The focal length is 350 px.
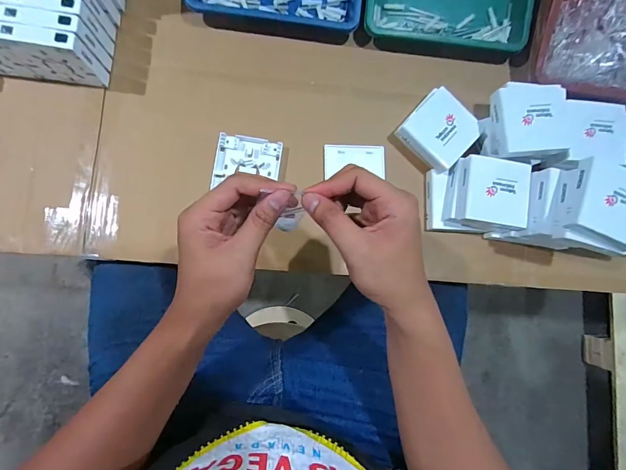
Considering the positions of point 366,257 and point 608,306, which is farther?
point 608,306

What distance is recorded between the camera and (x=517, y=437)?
4.213 feet

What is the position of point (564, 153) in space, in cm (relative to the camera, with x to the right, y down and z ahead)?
(33.1, -10.7, 46.2)

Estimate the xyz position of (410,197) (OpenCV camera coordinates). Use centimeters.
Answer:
(7.6, -2.9, 27.3)

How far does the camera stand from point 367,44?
0.518 metres

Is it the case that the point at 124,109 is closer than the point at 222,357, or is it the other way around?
the point at 222,357

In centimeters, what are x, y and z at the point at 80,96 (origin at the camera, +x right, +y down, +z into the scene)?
(-31.4, -18.7, 47.4)

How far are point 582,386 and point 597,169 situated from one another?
1.189m

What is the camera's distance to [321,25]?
497mm

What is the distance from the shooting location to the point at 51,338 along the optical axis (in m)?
1.168

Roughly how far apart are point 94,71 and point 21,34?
74mm

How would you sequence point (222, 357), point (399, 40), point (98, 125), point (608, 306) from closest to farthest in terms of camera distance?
1. point (222, 357)
2. point (98, 125)
3. point (399, 40)
4. point (608, 306)

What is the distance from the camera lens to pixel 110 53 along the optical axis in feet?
1.550

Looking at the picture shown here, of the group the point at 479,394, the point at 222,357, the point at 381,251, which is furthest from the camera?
the point at 479,394

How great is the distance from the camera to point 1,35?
1.279 feet

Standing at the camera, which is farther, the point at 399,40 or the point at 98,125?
the point at 399,40

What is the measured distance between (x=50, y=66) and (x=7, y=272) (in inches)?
40.00

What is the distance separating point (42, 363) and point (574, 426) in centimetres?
180.6

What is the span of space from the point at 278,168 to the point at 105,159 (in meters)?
0.234

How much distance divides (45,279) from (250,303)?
0.679 m

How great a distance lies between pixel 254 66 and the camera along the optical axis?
504 mm

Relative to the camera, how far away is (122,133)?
47.7cm

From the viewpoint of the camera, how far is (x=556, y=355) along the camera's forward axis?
1.242m
